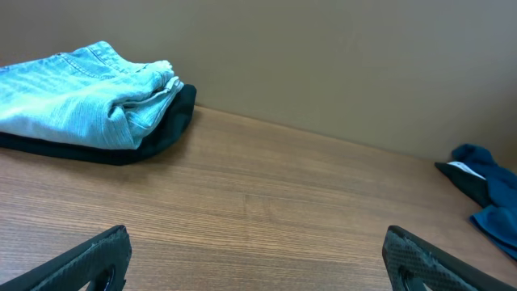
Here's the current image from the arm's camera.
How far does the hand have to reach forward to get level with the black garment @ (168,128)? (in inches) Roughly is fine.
12
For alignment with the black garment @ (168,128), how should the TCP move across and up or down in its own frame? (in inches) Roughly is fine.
6 to the left, 3 down
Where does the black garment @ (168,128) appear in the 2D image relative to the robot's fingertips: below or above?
above
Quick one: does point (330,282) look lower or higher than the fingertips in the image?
lower
